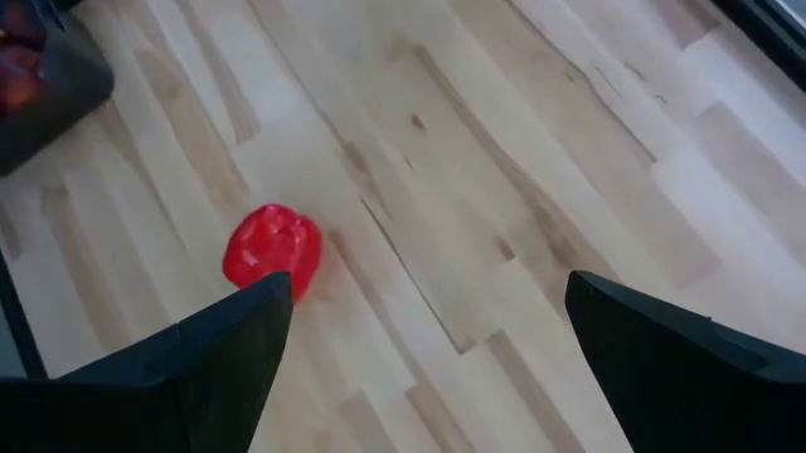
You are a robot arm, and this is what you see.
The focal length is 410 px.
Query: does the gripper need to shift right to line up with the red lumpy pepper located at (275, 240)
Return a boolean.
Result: false
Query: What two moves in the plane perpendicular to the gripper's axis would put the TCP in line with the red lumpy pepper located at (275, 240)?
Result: left by 11.1 cm, down by 6.9 cm
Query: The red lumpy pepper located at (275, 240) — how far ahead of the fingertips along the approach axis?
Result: 20.4 cm
